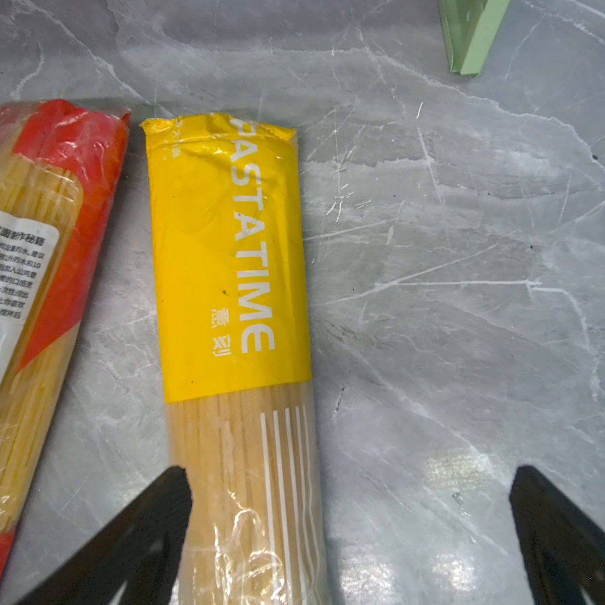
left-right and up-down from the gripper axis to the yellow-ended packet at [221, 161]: Left by 3 in, up by 2 in.
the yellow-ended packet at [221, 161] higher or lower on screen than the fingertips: Higher.
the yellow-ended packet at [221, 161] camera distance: 7 in.
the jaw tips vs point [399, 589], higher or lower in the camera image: Higher.
